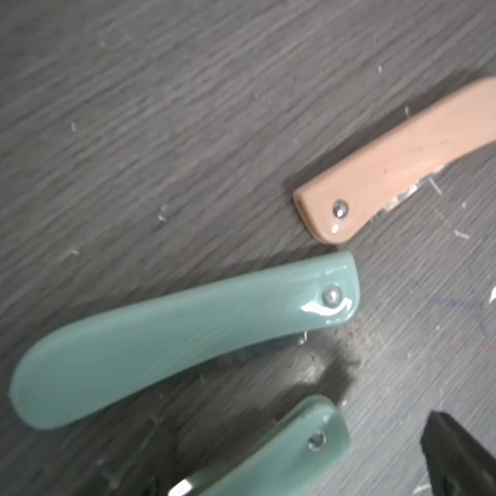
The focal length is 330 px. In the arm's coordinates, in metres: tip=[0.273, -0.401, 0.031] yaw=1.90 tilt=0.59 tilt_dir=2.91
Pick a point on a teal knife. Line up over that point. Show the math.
Teal knife: at (126, 348)
Where the gripper would land: (288, 427)
Offset right in the image ≈ -0.044 m
Offset up in the image ≈ 0.026 m
Image right, in the arm's axes = (cos(yaw), sin(yaw)) = (cos(1.90), sin(1.90)) = (-0.323, 0.946)
Image up, in the arm's axes = (-sin(yaw), cos(yaw)) = (-0.946, -0.323)
Move = offset right × image right + offset up × image up = -0.044 × (-0.323, 0.946) + 0.026 × (-0.946, -0.323) = (-0.010, -0.050) m
Target = tip + move = (0.273, -0.401) + (-0.010, -0.050) = (0.263, -0.451) m
Length of the move = √((-0.010)² + (-0.050)²) = 0.051 m
Lined up before the move (within 0.02 m)? 0.051 ≥ 0.02, so no
